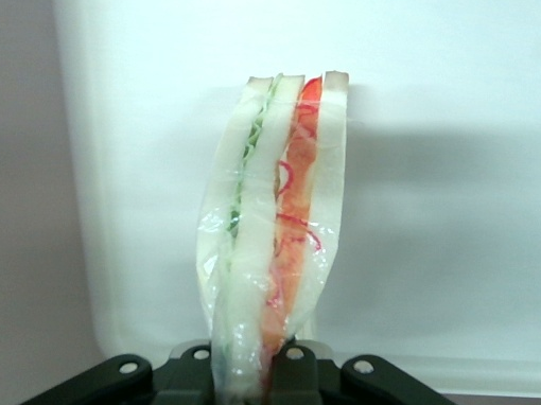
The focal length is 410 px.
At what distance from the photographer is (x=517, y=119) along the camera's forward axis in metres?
0.21

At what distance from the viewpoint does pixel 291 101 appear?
0.491ft

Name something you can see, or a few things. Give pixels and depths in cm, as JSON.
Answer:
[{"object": "sandwich", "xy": [273, 239], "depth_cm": 12.0}]

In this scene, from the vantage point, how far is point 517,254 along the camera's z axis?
236mm

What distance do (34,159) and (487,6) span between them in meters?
0.26

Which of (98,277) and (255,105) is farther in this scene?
(98,277)

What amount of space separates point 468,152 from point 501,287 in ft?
0.29

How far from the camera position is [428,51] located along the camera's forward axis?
0.20 meters

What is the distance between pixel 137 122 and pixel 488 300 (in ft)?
0.77

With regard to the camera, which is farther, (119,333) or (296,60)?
(119,333)

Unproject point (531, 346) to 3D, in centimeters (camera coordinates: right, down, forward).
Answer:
(16.7, 9.2, 25.5)

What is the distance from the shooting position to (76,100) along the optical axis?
0.756ft

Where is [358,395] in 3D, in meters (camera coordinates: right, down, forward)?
(0.023, 0.050, 0.106)

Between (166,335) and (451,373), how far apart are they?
188 mm

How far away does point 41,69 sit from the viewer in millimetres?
228

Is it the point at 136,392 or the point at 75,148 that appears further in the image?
the point at 75,148

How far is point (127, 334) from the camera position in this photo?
0.27 metres

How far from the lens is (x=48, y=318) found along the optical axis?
27.9 cm
